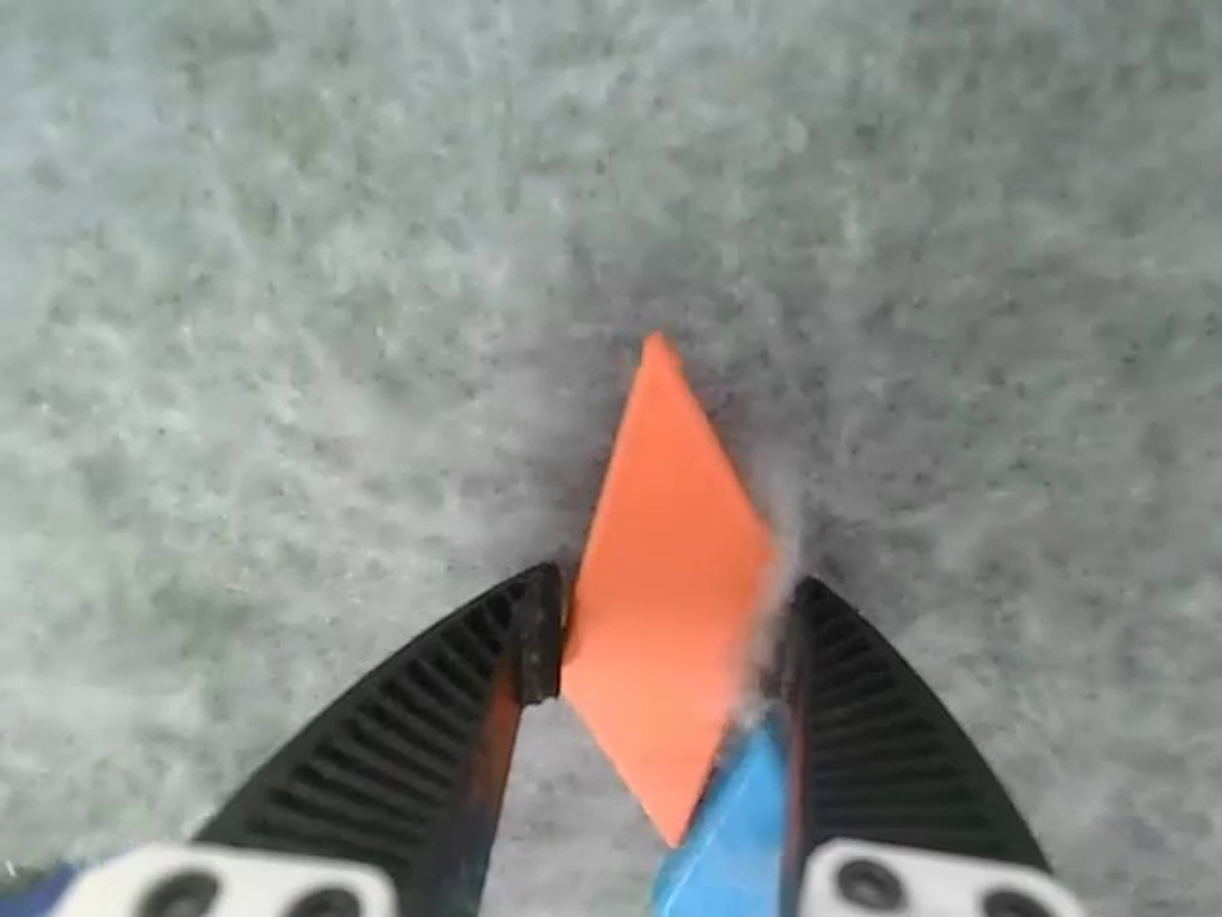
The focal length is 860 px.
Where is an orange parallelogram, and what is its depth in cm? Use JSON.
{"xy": [669, 591], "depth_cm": 11.6}
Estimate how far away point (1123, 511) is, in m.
0.118
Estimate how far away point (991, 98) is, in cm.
10.6
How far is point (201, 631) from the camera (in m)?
0.129
